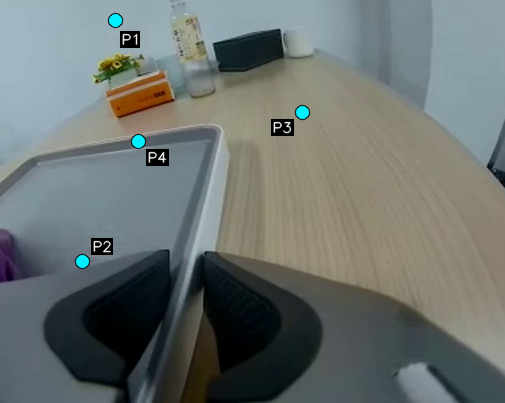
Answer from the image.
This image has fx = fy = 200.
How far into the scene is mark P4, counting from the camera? Somewhere near 196 millimetres.
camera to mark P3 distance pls Its depth is about 275 millimetres.
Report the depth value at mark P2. It's roughly 119 millimetres from the lens.
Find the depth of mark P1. About 499 millimetres from the camera.
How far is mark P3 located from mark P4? Somewhere around 226 millimetres.
